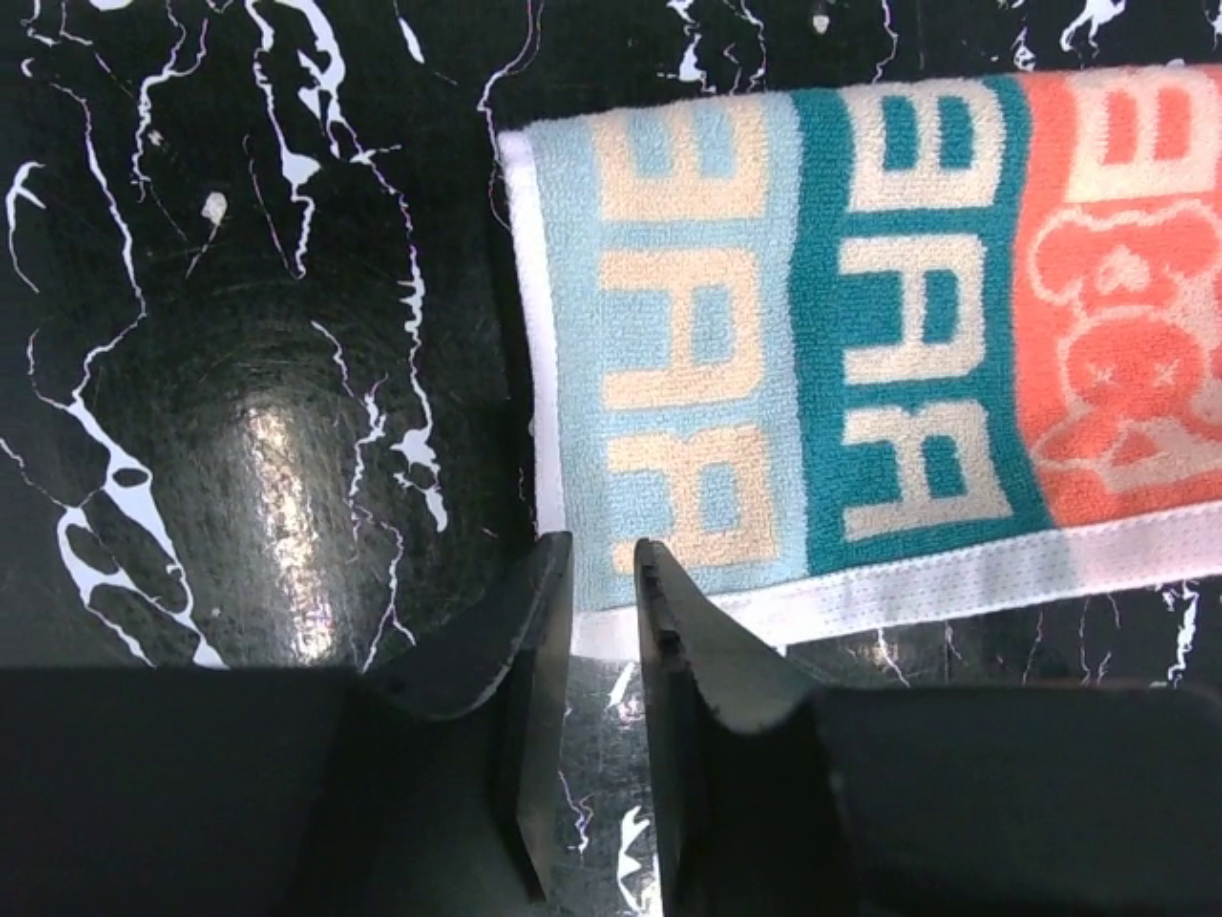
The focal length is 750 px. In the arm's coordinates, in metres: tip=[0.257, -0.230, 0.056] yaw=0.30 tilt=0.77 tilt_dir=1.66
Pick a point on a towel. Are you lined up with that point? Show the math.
Towel: pixel (875, 344)
Going straight down, the gripper lands at: (569, 518)
Gap right in the image ≈ 0.073 m
Gap up in the image ≈ 0.046 m
Image right, in the arm's axes = (cos(yaw), sin(yaw)) = (cos(0.30), sin(0.30)) = (0.955, 0.296)
Image up, in the arm's axes = (-sin(yaw), cos(yaw)) = (-0.296, 0.955)
Move = gap right × image right + gap up × image up = 0.073 × (0.955, 0.296) + 0.046 × (-0.296, 0.955) = (0.056, 0.066) m
Target = tip + move = (0.257, -0.230) + (0.056, 0.066) = (0.313, -0.164) m
Length of the move = √(0.056² + 0.066²) = 0.087 m
Lined up (within 0.02 m)? 0.087 ≥ 0.02, so no
